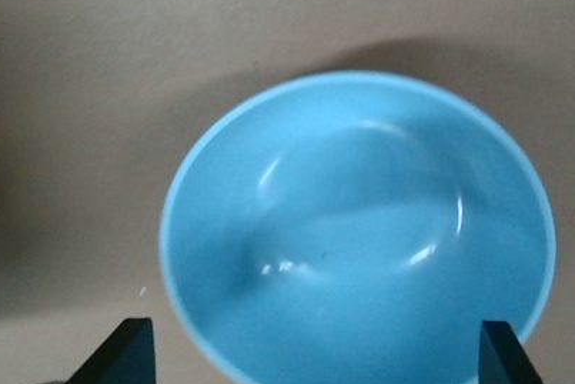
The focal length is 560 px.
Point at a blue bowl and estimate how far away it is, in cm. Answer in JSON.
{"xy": [354, 217], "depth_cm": 22.8}
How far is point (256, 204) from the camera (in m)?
0.224
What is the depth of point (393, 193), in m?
0.225
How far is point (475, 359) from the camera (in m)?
0.213
